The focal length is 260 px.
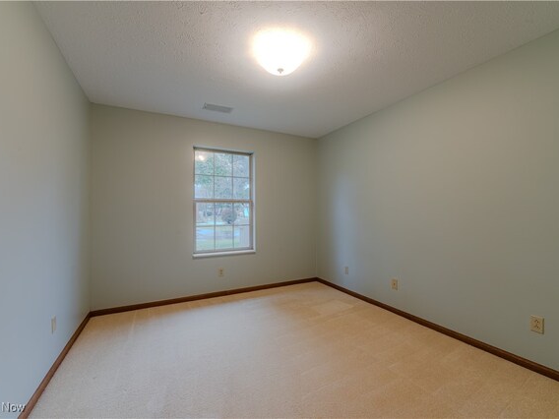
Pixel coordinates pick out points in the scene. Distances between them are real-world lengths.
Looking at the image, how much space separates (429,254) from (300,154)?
2469 millimetres

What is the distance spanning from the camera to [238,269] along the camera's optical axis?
375 centimetres

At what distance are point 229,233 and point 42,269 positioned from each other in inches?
88.2

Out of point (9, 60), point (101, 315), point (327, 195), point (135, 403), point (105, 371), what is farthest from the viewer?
point (327, 195)

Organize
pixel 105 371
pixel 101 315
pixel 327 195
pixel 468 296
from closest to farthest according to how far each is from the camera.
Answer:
1. pixel 105 371
2. pixel 468 296
3. pixel 101 315
4. pixel 327 195

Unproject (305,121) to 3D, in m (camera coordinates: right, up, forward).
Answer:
(0.37, 1.24, 3.57)

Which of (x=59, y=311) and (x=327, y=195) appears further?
(x=327, y=195)

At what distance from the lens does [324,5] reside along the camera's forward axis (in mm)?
1568

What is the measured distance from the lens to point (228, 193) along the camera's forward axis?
382 cm

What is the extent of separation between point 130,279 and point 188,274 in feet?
2.17

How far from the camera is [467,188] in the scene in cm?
228

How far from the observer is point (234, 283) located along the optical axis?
3719mm

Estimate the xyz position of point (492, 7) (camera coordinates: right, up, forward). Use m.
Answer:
(1.33, 1.26, 1.55)

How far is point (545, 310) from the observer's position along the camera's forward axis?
1.81 meters

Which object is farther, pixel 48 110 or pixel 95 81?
pixel 95 81

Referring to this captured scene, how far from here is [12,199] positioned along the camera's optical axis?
139cm

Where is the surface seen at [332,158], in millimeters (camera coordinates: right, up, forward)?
(845, 806, 4031)

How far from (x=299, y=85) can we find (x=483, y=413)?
2835 mm

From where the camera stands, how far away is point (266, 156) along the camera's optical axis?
397 centimetres

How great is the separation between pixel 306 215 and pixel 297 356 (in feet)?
8.28

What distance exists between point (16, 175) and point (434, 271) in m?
3.32

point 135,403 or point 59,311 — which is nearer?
point 135,403

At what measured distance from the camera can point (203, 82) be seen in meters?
2.49
